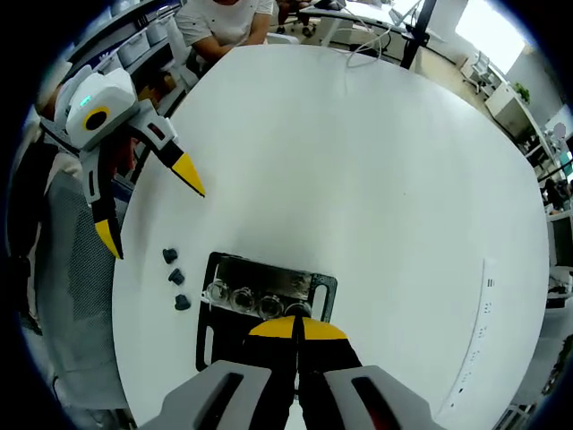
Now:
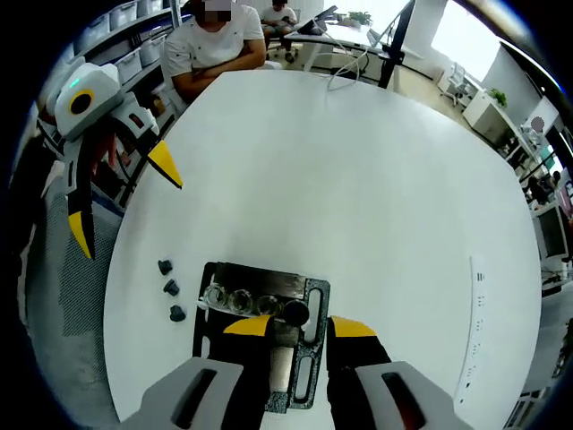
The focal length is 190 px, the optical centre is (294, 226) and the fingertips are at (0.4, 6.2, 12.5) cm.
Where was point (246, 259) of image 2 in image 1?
[252, 252]
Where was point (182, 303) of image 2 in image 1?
[186, 293]
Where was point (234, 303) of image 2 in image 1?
[236, 300]
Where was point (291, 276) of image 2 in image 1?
[297, 275]
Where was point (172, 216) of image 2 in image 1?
[177, 203]
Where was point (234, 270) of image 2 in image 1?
[237, 267]
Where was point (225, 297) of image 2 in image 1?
[227, 293]
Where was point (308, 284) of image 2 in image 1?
[314, 280]
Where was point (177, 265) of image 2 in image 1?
[182, 254]
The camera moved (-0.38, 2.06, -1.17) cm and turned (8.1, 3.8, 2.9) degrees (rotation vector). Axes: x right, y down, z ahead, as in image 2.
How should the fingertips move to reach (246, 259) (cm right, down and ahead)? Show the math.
In image 1: (252, 252)
Lens distortion: small
Corrected for the turn = (252, 252) rotated by (-8.1, -3.8, -2.9) degrees = (239, 283)
Shift in y = 283 - 259 = 24 px
Pixels from centre = 283 - 226 = 57 px
Depth = (focal length * move down - pixels from centre * move ahead) / shift = (190 * 2.06 - 57 * (-1.17)) / 24 = (391.4 - (-66.69)) / 24 = 458.09 / 24 = 19.1 cm
Right of the camera: about -5.0 cm
Down from the camera: about 3.4 cm
From the fingertips = (right, down, depth) - fingertips = (-5.0, 3.4, 19.1) - (0.4, 6.2, 12.5) = (-5.4, -2.8, 6.6) cm
Would closing now pinch that exact spot? no
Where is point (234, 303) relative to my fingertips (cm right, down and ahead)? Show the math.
In image 1: (236, 300)
Lens distortion: small
Corrected for the turn = (236, 300) rotated by (-8.1, -3.8, -2.9) degrees = (222, 339)
Shift in y = 339 - 303 = 36 px
Pixels from centre = 339 - 226 = 113 px
Depth = (focal length * move down - pixels from centre * move ahead) / shift = (190 * 2.06 - 113 * (-1.17)) / 36 = (391.4 - (-132.21)) / 36 = 523.61 / 36 = 14.5 cm
Right of the camera: about -5.1 cm
Down from the camera: about 6.4 cm
From the fingertips = (right, down, depth) - fingertips = (-5.1, 6.4, 14.5) - (0.4, 6.2, 12.5) = (-5.5, 0.2, 2.0) cm
Would closing now pinch that exact spot? no
